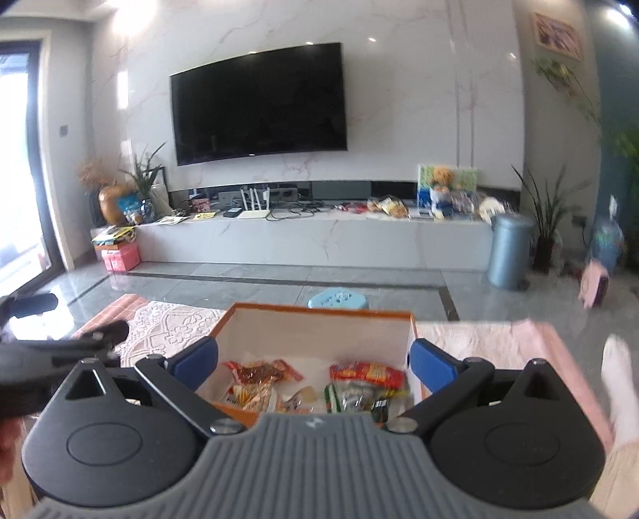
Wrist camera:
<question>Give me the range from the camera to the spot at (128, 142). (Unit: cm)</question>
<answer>195.6</answer>
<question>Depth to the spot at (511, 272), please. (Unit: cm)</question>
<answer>140.2</answer>
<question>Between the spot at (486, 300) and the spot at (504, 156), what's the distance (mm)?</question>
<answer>968</answer>
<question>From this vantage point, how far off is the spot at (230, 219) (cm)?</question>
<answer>183.5</answer>
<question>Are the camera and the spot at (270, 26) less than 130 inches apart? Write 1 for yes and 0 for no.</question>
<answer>1</answer>
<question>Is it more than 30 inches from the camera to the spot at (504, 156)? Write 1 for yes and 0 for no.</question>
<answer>1</answer>
